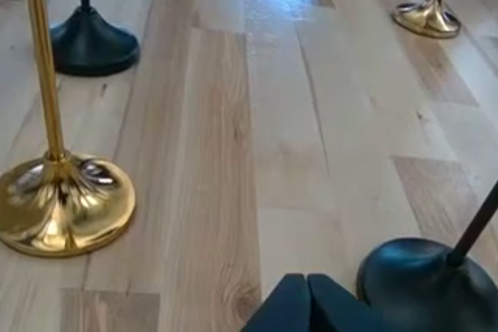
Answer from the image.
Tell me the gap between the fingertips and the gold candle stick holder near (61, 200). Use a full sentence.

The straight-line distance between the gripper tips and the gold candle stick holder near (61, 200) is 159 mm.

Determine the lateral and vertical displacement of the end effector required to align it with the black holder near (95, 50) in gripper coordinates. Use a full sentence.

The gripper should go 124 mm to the left and 43 mm up.

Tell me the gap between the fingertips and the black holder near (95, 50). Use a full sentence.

The straight-line distance between the gripper tips and the black holder near (95, 50) is 289 mm.

